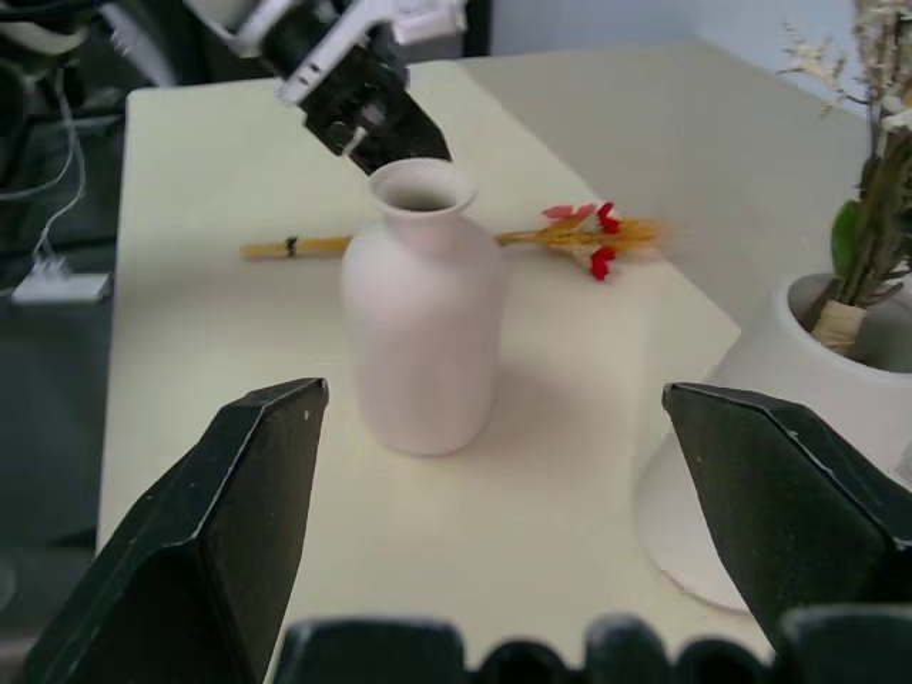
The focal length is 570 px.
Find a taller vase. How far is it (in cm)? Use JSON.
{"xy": [425, 271], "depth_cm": 23.0}
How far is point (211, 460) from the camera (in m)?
0.07
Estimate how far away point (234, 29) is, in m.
0.28
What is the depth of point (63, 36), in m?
0.29
